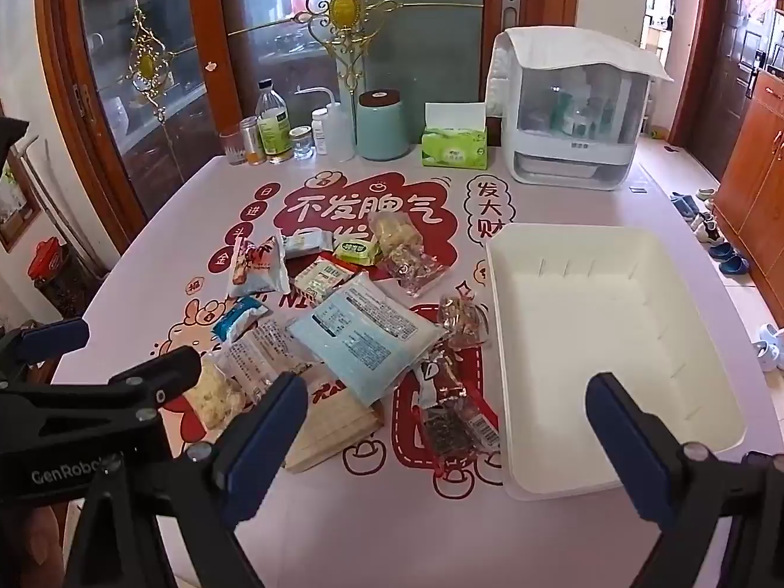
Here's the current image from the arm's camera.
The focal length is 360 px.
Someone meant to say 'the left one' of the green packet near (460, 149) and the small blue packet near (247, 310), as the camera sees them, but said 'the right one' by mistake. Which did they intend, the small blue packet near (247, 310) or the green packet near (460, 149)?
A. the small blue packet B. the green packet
A
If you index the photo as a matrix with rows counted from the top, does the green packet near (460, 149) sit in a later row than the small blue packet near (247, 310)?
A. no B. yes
A
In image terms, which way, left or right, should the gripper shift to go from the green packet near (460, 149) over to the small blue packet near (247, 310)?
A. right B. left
B
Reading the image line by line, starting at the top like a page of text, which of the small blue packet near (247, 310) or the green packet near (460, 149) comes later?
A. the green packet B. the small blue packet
B
